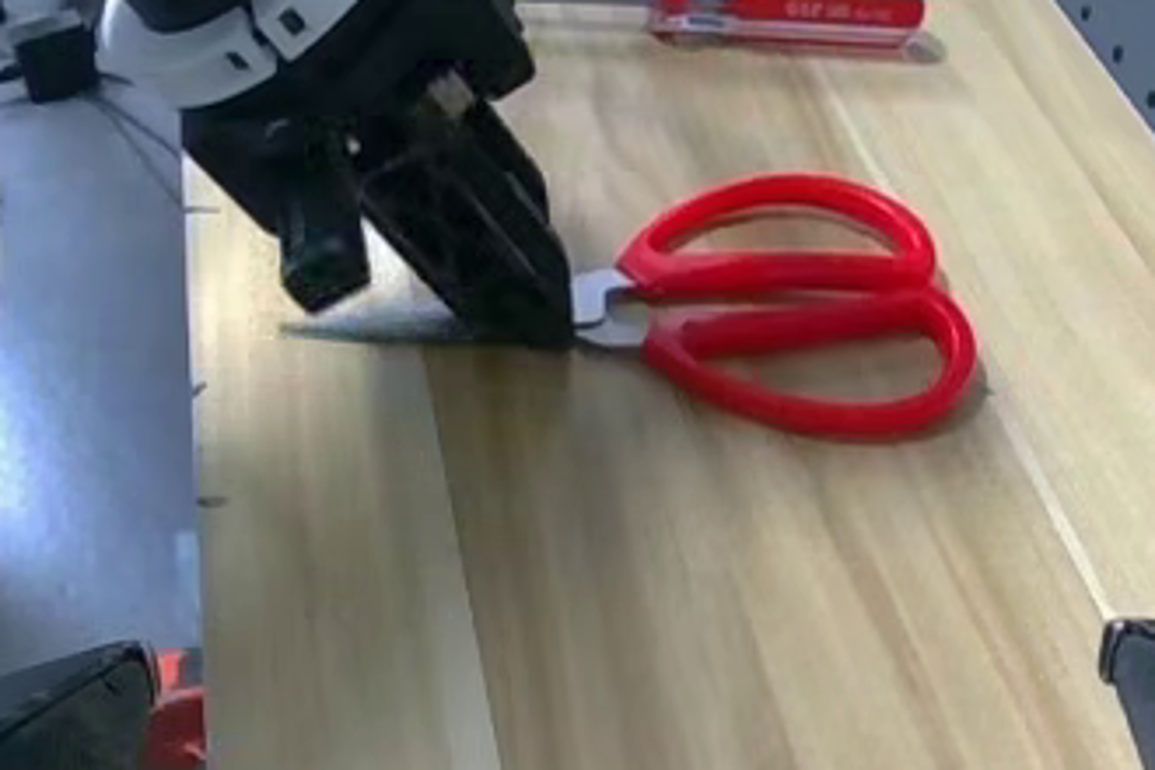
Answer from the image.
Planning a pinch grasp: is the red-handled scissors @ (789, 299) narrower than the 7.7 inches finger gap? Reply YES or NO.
YES
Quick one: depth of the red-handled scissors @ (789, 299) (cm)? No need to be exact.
about 35 centimeters
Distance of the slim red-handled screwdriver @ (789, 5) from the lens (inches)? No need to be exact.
about 16 inches
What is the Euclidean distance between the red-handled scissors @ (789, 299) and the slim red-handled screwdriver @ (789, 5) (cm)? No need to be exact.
about 13 centimeters
